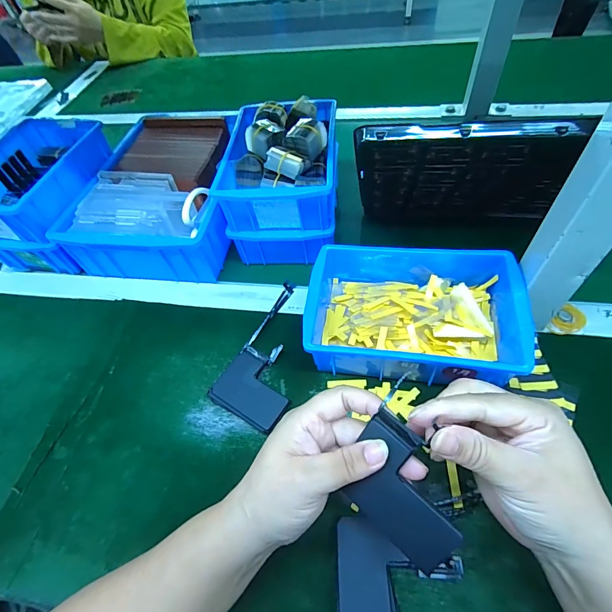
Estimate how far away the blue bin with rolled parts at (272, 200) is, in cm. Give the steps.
Edge pixels: (255, 104), (255, 231)
True size ≈ 16.2 cm
Size in pixels = 231 - 104 = 127 px
Focal length ≈ 360 px
Distance from the camera = focal length * true size / size in pixels = 360 * 16.2 / 127 = 45.9 cm
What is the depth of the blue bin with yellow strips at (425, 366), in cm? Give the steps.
Edge pixels: (303, 313), (533, 320)
True size ≈ 24.3 cm
Size in pixels = sqrt((533 - 303)^2 + (320 - 313)^2) = 230 px
Distance from the camera = focal length * true size / size in pixels = 360 * 24.3 / 230 = 38.0 cm
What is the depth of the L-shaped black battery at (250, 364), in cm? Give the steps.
Edge pixels: (293, 287), (213, 402)
True size ≈ 15.5 cm
Size in pixels = sqrt((293 - 213)^2 + (402 - 287)^2) = 140 px
Distance from the camera = focal length * true size / size in pixels = 360 * 15.5 / 140 = 39.9 cm
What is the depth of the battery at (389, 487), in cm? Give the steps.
Edge pixels: (357, 439), (460, 542)
True size ≈ 8.8 cm
Size in pixels = sqrt((460 - 357)^2 + (542 - 439)^2) = 146 px
Distance from the camera = focal length * true size / size in pixels = 360 * 8.8 / 146 = 21.7 cm
